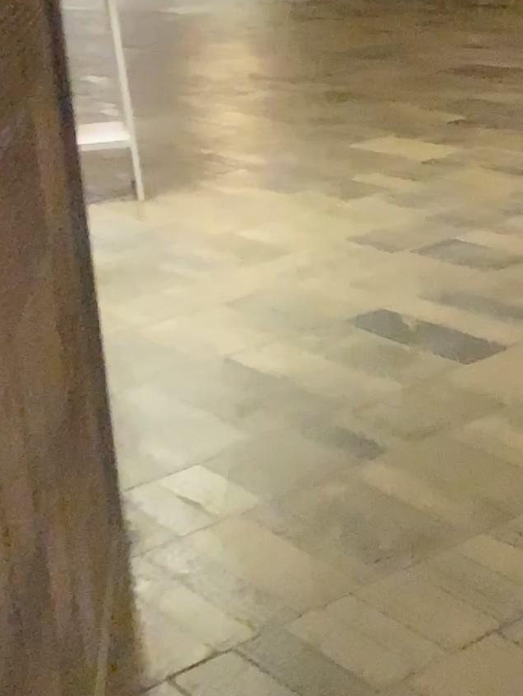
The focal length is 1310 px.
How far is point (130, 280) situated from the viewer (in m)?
4.86

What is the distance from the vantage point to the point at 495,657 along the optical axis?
8.10 ft

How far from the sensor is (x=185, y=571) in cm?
286

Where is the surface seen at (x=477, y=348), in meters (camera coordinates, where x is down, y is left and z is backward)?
(0.00, -0.66, -4.00)

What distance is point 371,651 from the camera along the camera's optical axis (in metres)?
2.52

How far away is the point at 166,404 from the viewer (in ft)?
12.3

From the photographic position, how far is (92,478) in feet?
7.69

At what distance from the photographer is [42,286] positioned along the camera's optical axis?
220cm

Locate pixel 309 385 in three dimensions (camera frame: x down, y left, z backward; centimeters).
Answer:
(11, -14, -381)

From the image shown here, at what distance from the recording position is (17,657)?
5.62 ft

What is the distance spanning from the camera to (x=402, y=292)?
453cm
